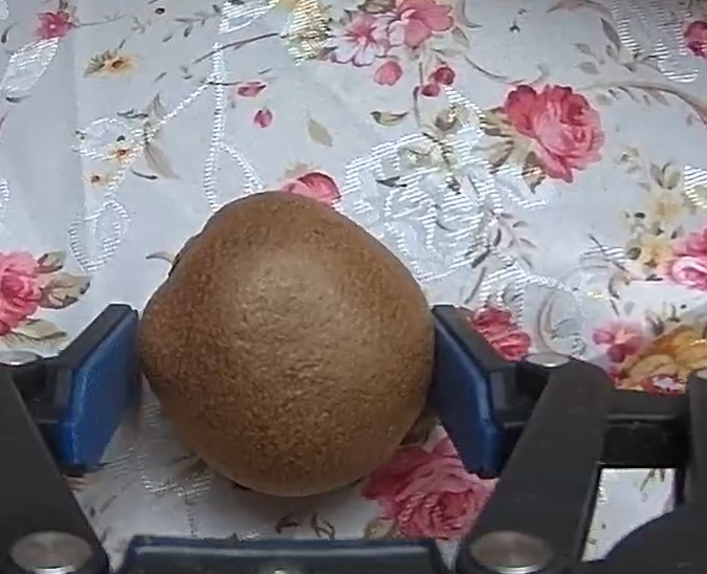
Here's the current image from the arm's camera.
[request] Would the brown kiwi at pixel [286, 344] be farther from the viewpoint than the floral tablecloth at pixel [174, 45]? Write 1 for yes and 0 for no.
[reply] 0
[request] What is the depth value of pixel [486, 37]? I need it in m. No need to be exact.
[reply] Approx. 0.19 m.
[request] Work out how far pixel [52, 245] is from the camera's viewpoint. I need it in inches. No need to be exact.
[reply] Approx. 7 in.
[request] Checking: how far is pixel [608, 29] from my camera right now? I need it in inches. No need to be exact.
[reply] Approx. 7 in.
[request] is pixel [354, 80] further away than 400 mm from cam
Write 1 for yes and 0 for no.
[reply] 0
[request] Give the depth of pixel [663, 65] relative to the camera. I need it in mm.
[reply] Approx. 186 mm.
